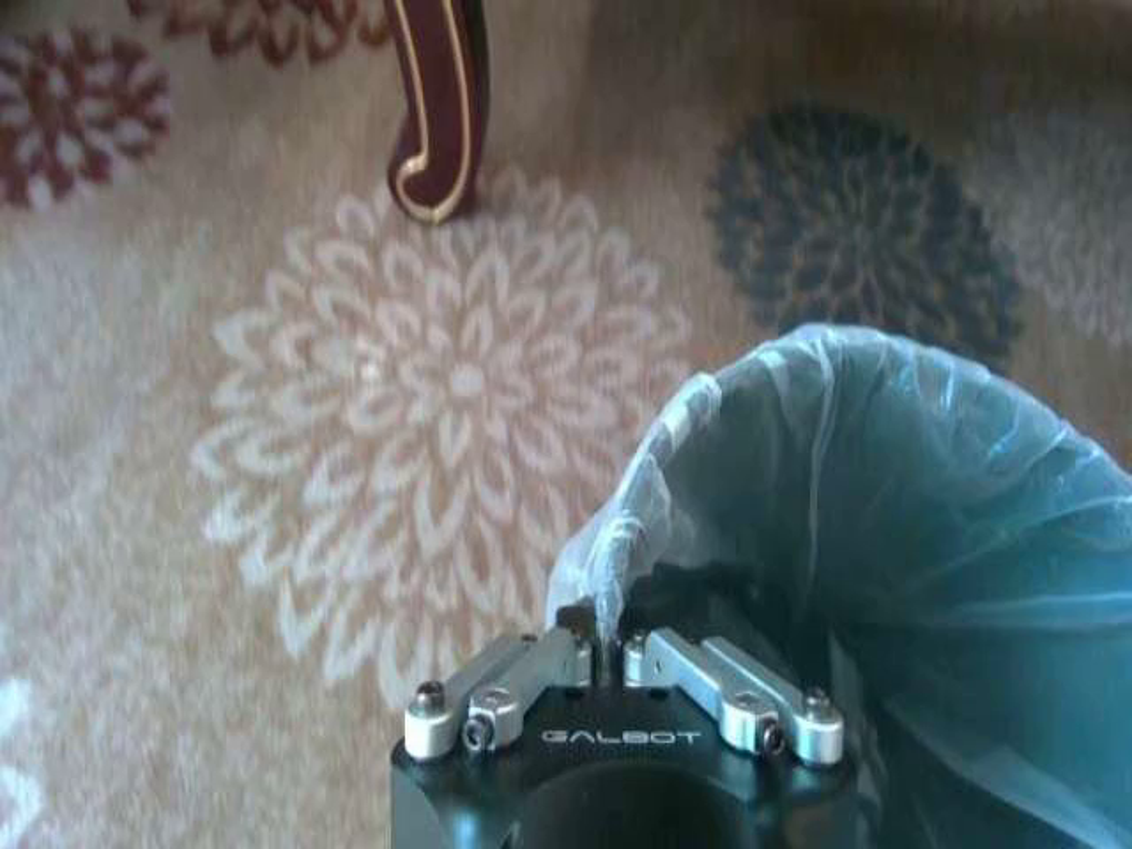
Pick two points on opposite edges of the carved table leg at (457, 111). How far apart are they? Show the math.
Real size ~ 8.1 cm
Edges: (408, 111), (488, 112)
Size in the image = sqrt((488 - 408)**2 + (112 - 111)**2) = 80 px
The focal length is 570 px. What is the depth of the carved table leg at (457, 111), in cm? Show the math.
Distance from the camera = focal length * real size / size in the image = 570 * 8.1 / 80 = 57.7 cm
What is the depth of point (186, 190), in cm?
66.4
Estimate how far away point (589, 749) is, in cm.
12.2
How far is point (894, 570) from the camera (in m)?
0.249
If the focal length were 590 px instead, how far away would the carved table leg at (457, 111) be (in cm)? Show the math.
Distance from the camera = focal length * real size / size in the image = 590 * 8.1 / 80 = 59.7 cm
